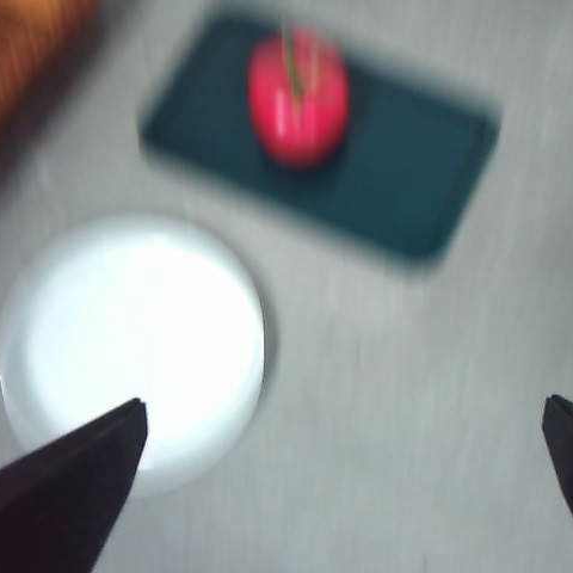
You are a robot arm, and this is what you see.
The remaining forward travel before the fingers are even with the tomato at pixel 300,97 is 285 millimetres.
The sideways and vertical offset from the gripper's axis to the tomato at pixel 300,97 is 31 millimetres to the left and 59 millimetres up.
